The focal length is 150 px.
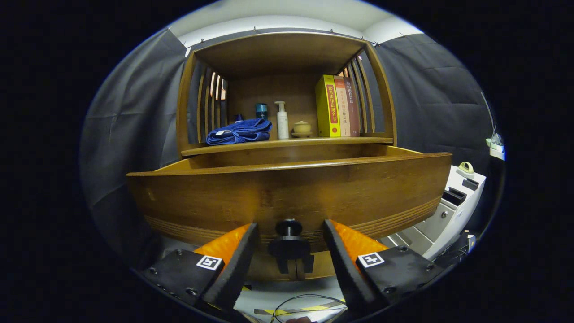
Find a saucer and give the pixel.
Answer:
(302, 135)

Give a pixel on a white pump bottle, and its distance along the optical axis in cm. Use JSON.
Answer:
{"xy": [282, 120], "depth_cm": 57.9}

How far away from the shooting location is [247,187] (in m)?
0.133

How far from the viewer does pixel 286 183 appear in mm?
133

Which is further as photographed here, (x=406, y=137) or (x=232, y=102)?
(x=406, y=137)

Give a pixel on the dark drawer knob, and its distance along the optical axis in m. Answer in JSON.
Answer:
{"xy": [289, 228], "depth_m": 0.136}

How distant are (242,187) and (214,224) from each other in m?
0.072

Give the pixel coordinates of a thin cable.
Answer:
(305,301)

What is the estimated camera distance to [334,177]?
13.3cm

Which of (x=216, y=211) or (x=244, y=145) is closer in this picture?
(x=216, y=211)

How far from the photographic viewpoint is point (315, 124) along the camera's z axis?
2.086 ft

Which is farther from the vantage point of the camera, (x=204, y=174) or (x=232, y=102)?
(x=232, y=102)

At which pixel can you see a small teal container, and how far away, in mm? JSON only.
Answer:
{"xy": [261, 111], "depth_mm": 590}

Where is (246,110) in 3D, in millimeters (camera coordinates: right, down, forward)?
(-208, -303, 616)

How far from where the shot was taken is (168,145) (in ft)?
2.495

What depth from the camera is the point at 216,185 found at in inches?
5.18

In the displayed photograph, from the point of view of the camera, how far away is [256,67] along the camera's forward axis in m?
0.522

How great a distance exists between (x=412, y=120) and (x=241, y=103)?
4.658 ft

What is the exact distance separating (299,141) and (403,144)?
4.159ft

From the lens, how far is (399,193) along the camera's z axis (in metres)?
0.145

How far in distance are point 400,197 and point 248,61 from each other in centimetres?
73.4

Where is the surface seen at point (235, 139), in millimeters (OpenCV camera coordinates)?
(-156, -90, 384)

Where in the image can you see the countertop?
(287, 143)
